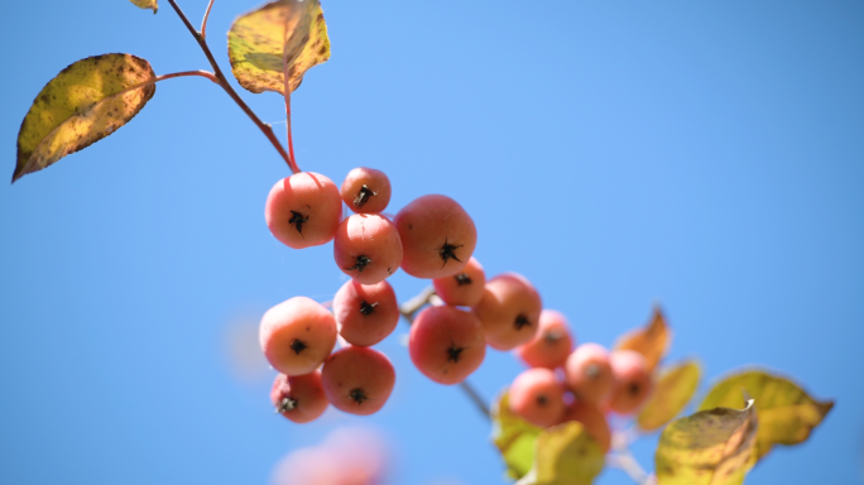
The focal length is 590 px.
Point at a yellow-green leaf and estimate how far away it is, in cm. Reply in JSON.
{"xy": [82, 109], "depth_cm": 12.9}
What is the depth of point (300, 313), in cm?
13.9
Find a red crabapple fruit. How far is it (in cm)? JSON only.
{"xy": [297, 335], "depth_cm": 13.7}
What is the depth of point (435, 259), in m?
0.132
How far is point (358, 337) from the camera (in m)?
0.139
